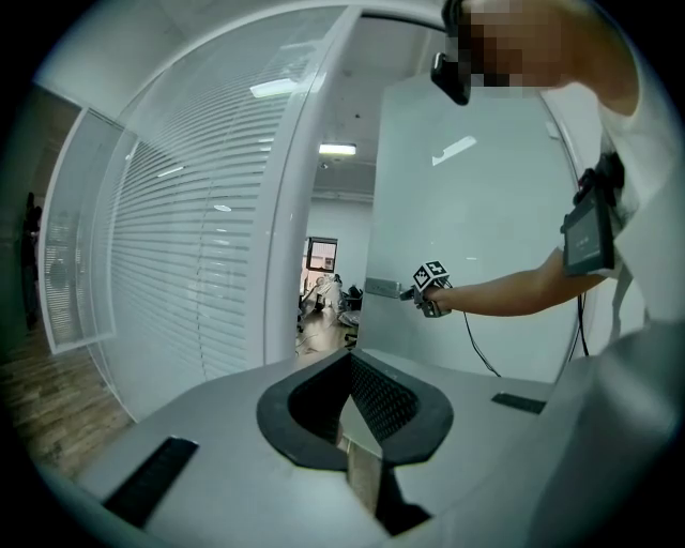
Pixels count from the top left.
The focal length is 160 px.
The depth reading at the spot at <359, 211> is 370.5 cm.
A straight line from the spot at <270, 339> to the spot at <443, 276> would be 46.5 cm long.
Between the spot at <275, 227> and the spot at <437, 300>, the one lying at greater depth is the spot at <437, 300>.
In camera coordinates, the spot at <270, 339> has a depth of 24.5 cm.
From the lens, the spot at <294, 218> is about 22.2 cm away.
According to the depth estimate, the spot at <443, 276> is 43.0 cm from the camera.
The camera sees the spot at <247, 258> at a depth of 23.5 cm.
